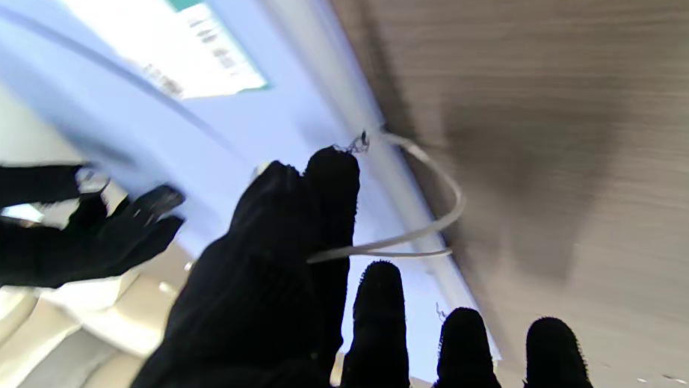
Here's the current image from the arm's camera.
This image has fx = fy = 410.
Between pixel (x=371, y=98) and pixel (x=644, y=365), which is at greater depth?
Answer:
pixel (x=644, y=365)
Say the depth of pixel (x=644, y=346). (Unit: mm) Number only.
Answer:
179
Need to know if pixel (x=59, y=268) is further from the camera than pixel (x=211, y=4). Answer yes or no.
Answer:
yes
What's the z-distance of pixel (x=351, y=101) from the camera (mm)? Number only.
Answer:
147
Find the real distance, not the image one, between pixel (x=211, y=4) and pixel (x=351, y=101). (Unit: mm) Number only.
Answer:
56
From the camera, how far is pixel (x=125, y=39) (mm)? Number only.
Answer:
185
